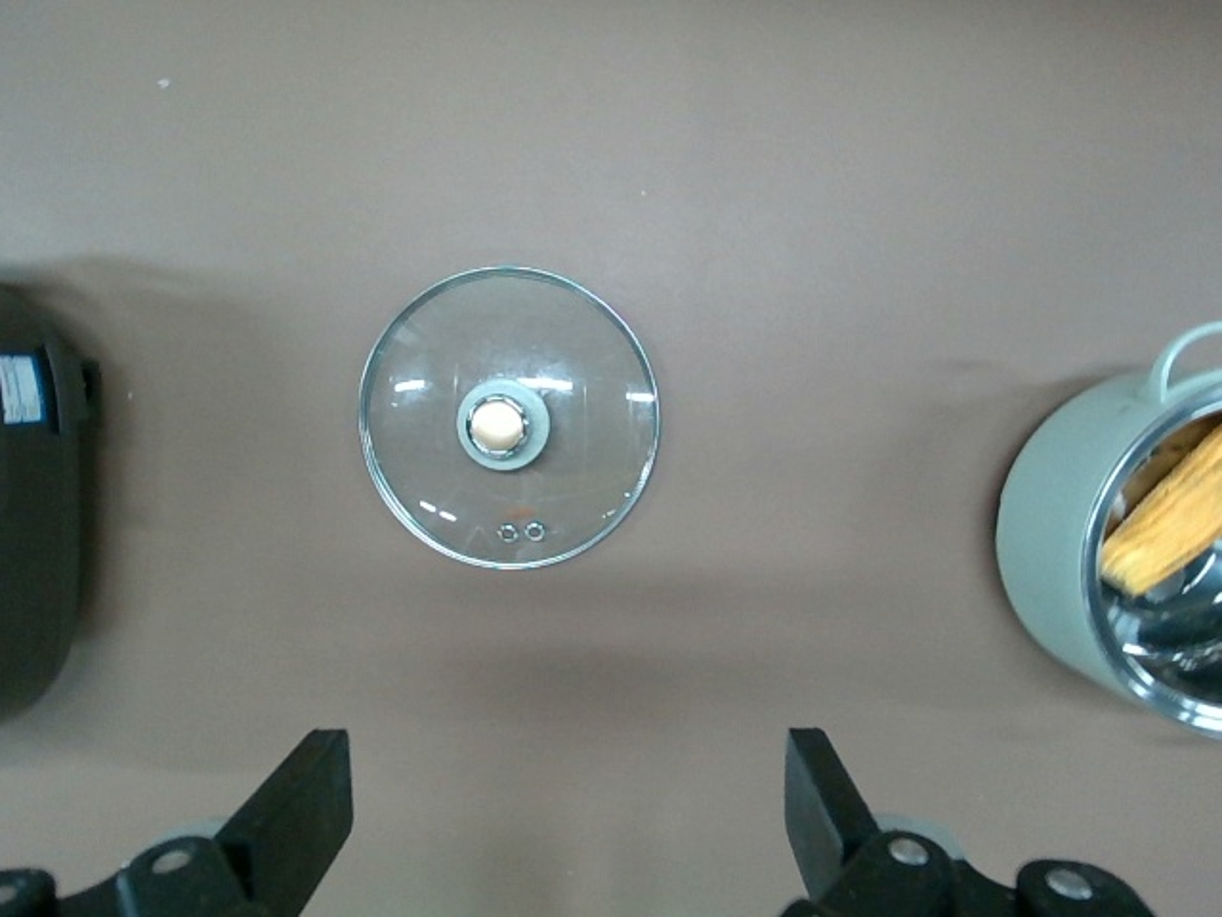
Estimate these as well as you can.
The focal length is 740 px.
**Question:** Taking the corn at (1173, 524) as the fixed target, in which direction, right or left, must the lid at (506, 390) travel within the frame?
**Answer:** Right.

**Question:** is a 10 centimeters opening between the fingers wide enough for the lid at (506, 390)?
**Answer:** Nope.

